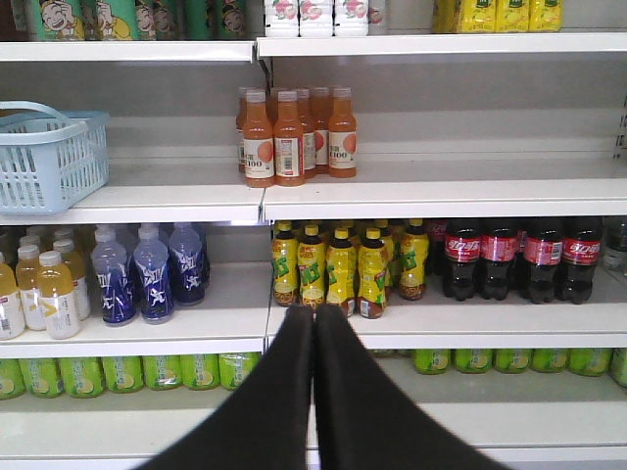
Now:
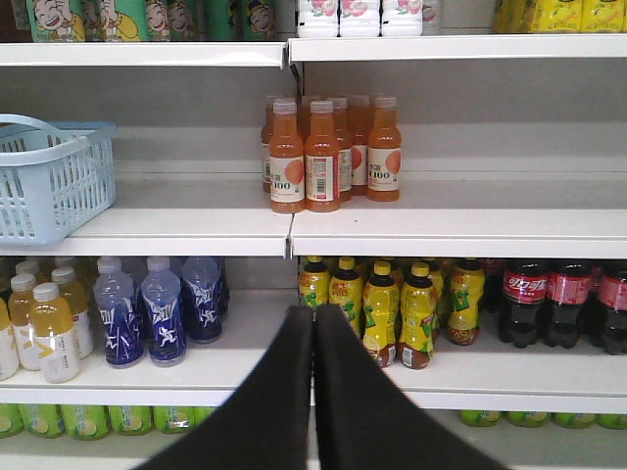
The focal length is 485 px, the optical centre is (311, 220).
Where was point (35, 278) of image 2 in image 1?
[39, 249]
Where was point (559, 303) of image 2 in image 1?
[492, 261]
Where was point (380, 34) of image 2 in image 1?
[333, 34]
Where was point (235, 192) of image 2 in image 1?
[214, 172]
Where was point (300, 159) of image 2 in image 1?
[270, 140]
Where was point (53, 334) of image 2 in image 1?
[56, 295]
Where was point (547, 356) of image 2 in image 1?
[483, 307]
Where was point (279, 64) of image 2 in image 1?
[249, 59]
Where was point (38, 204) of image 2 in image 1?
[47, 177]
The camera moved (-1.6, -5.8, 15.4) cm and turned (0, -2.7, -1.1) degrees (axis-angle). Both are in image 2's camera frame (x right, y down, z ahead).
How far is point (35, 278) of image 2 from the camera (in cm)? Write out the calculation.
In image 1: (39, 249)
Lens distortion: small
With the camera's turn undone = (39, 249) rotated by (0, 2.7, 1.1) degrees = (68, 243)
Disparity in y = 243 - 278 = -35 px
Pixels from centre = 243 - 220 = 23 px
Depth = (focal length * move down - pixels from centre * move ahead) / disparity = (485 * (-5.8) - 23 * 15.4) / (-35) = (-2813 - 354.2) / (-35) = -3167.2 / (-35) = 90.5 cm
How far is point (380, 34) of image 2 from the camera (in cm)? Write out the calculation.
In image 1: (333, 34)
Lens distortion: small
With the camera's turn undone = (333, 34) rotated by (0, 2.7, 1.1) degrees = (360, 34)
Disparity in x = 360 - 380 = -20 px
Pixels from centre = 360 - 311 = 49 px
Depth = (focal length * move right - pixels from centre * move ahead) / disparity = (485 * (-1.6) - 49 * 15.4) / (-20) = (-776 - 754.6) / (-20) = -1530.6 / (-20) = 76.5 cm
